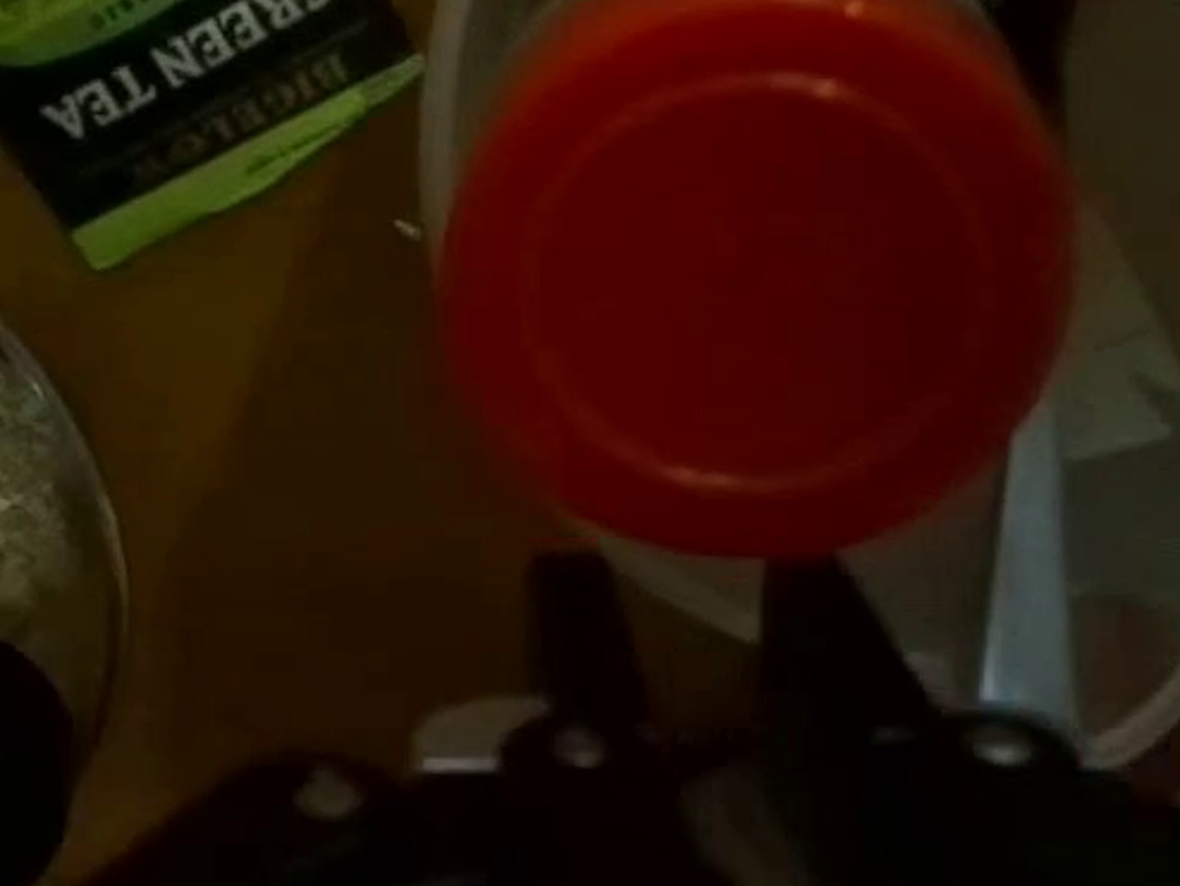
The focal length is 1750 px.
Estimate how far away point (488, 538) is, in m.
0.332
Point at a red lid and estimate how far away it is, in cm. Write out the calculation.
Location: (756, 242)
Edge pixels: (443, 245), (1068, 245)
Apparent size = 1068 − 443 = 625 px
Actual size ≈ 5.0 cm
Depth = focal length × actual size / apparent size = 1750 × 5.0 / 625 = 14.0 cm
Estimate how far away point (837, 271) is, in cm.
14.2
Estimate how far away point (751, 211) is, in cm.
14.0
